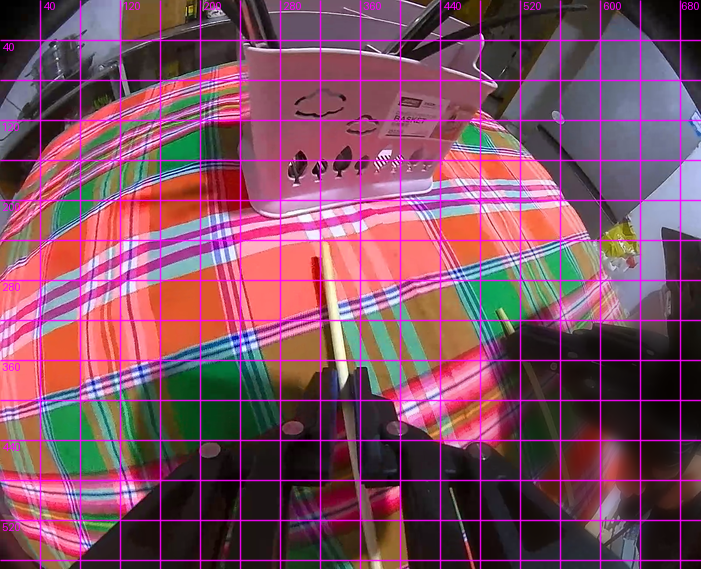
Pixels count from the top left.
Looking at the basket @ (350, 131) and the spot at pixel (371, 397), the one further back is the basket @ (350, 131).
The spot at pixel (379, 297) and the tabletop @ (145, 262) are 14.6 cm apart.
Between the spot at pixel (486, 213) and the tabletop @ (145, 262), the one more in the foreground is the tabletop @ (145, 262).
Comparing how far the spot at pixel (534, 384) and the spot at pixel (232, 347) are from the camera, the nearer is the spot at pixel (232, 347).
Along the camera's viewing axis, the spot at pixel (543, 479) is 13.0 cm out.
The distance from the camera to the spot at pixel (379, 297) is 15.4 cm.
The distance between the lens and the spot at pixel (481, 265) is 18.1 cm.
